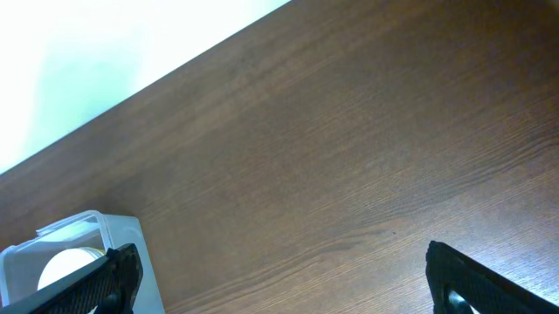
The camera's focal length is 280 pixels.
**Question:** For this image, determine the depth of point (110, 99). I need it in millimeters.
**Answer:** Somewhere near 537 mm.

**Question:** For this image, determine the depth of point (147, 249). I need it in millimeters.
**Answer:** Somewhere near 479 mm.

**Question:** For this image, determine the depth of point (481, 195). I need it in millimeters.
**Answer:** Somewhere near 390 mm.

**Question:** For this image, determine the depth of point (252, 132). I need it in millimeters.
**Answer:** Somewhere near 479 mm.

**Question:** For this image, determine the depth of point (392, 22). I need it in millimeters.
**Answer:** Somewhere near 465 mm.

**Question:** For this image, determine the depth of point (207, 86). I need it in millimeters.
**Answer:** Somewhere near 515 mm.

